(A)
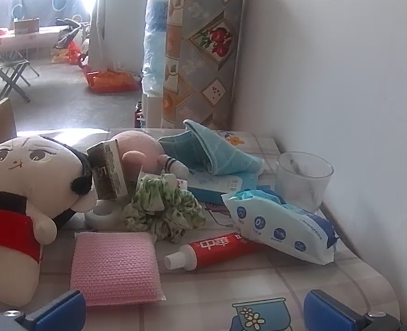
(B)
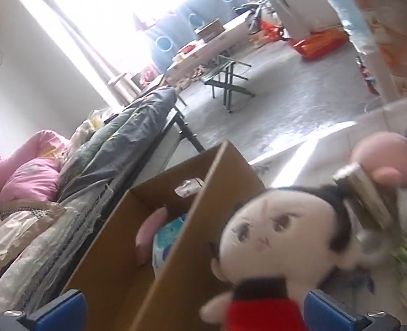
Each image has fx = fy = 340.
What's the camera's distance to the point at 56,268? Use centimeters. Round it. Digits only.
87
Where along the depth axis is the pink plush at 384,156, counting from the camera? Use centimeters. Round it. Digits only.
34
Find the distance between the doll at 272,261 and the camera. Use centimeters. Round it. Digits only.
30
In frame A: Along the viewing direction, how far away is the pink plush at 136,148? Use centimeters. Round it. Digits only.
44
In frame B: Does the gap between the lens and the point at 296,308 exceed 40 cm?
No
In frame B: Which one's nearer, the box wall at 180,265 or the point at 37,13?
box wall at 180,265
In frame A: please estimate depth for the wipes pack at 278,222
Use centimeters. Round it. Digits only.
35
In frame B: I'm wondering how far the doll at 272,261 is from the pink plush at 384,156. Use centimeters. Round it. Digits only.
17
